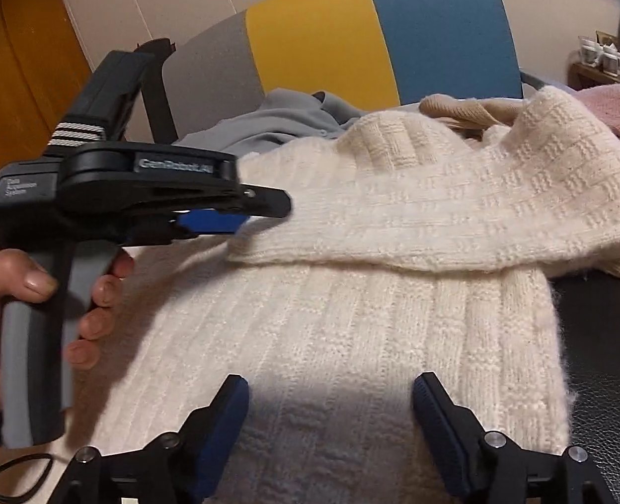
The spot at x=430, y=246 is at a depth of 158 mm.
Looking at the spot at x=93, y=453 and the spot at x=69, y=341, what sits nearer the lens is the spot at x=93, y=453.
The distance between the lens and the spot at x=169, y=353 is 168 mm.
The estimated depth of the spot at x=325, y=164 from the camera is 282 mm.
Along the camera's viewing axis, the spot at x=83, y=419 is 141 mm out.
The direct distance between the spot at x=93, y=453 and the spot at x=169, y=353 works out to 112 mm.
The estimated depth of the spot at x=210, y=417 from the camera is 83 mm.
